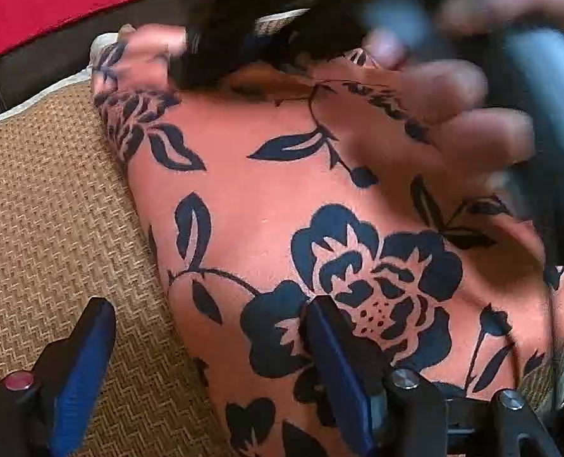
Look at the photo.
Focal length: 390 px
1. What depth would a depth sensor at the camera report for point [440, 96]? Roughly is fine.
About 101 mm
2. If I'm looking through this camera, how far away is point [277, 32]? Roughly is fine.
About 167 mm
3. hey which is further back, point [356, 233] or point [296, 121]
Point [296, 121]
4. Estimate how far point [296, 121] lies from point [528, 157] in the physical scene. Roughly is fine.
About 108 mm
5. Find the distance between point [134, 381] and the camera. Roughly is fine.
About 159 mm
